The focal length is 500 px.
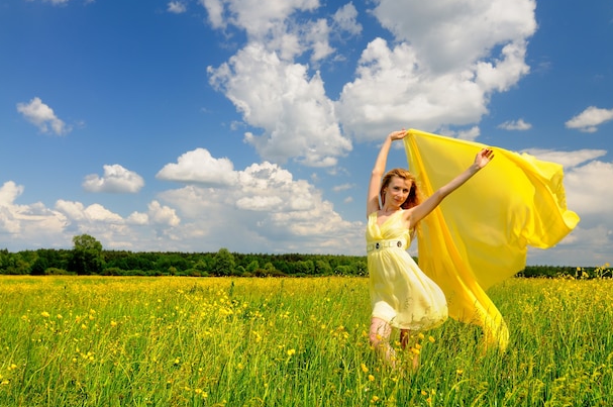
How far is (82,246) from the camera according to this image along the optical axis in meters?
64.4

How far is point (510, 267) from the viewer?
20.2 ft

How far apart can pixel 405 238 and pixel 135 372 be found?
304 cm

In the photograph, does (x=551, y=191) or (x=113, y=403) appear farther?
(x=551, y=191)

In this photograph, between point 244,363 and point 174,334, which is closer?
point 244,363

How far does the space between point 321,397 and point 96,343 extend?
126 inches

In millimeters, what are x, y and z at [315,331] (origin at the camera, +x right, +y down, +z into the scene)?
(104, 1458, 5688)

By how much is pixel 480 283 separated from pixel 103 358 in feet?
14.6

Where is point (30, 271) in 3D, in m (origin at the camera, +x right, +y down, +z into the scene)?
(-31.79, 7.81, 57.89)

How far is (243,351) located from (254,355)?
5.4 inches

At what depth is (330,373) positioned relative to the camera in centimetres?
445

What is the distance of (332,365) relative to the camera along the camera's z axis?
15.3 feet

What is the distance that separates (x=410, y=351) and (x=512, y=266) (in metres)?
2.68

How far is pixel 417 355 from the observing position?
495 cm

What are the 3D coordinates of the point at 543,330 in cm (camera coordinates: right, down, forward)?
(322, 173, 678)

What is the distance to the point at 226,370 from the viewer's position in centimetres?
439

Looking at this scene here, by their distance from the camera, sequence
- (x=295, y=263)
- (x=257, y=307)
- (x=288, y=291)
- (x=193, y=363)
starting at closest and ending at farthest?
(x=193, y=363), (x=257, y=307), (x=288, y=291), (x=295, y=263)

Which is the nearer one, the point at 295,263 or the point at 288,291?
the point at 288,291

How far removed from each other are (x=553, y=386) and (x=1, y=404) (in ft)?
13.4

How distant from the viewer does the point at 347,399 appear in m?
3.76

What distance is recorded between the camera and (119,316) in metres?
9.06

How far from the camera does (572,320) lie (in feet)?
22.3

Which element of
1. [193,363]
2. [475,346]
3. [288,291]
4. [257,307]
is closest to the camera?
[193,363]
